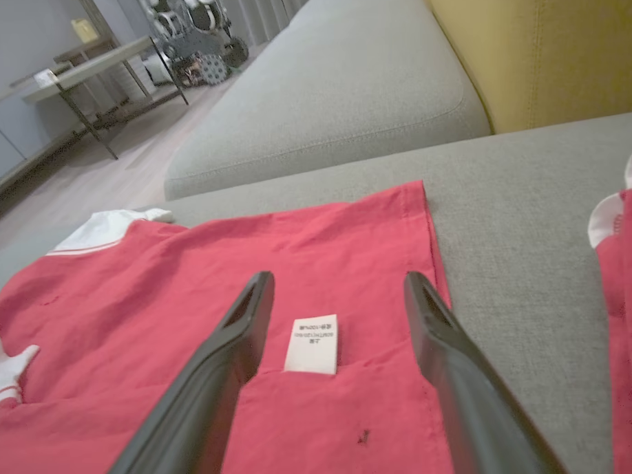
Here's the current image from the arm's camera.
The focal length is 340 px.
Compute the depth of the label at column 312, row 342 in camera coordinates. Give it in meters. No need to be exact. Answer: 0.18 m
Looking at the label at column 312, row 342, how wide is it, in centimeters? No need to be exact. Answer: 3 cm
